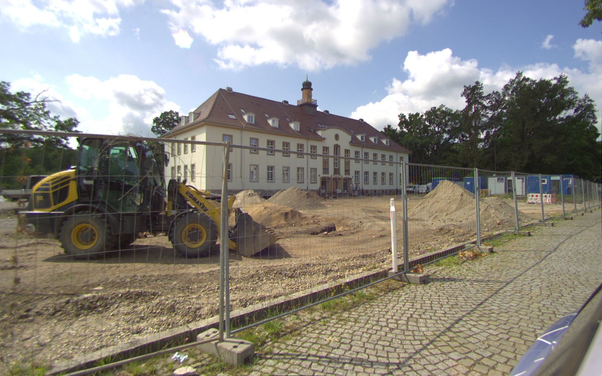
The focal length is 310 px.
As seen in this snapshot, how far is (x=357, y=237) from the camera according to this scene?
10.7 m

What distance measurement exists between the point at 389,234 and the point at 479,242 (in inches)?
155

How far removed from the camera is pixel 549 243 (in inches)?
317

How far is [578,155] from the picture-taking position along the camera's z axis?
6585 cm

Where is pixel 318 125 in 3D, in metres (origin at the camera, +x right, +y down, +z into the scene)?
(3.85, -10.46, 57.12)

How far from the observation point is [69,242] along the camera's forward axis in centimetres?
629

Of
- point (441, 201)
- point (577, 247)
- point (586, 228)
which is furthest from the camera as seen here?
point (441, 201)

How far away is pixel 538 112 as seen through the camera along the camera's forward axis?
2400 inches

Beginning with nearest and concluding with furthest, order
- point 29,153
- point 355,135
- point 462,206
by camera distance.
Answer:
point 29,153 → point 462,206 → point 355,135

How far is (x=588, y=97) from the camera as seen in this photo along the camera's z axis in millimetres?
59957

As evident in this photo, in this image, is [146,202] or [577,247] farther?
[577,247]

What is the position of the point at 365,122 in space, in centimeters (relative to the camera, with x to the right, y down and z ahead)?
(1598, -1387, 7289)

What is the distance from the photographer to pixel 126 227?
6.62 meters

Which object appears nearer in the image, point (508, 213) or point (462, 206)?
point (508, 213)

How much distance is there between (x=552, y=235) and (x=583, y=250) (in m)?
2.60

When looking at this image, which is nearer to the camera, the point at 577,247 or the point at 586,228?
the point at 577,247

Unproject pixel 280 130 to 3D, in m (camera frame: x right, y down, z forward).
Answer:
(-2.44, -7.89, 47.08)

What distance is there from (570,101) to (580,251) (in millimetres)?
70563

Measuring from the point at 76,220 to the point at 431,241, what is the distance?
9.11m

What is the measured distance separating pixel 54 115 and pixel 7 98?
21.2 feet

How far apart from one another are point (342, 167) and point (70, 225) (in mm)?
52429

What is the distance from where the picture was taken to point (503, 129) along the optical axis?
205 feet

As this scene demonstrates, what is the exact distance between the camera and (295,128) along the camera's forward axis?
167 ft
